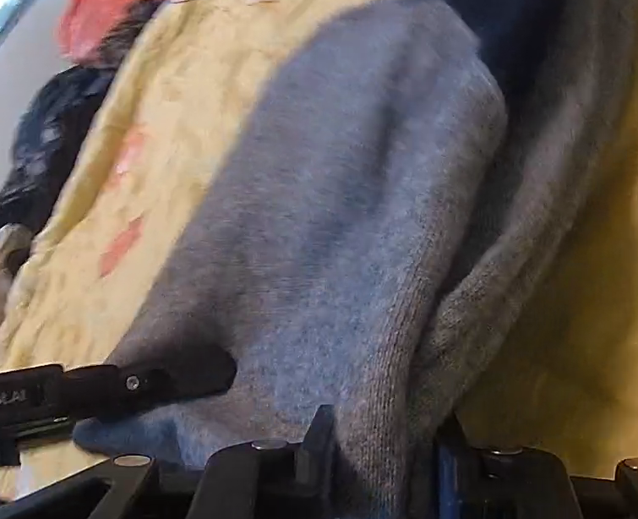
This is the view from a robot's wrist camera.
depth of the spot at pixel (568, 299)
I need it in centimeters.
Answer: 17.5 centimeters
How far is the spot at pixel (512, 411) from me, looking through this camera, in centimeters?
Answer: 17.0 centimeters
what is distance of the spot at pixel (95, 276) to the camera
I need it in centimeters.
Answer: 54.6 centimeters
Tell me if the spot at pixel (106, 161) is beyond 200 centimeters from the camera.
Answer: nope
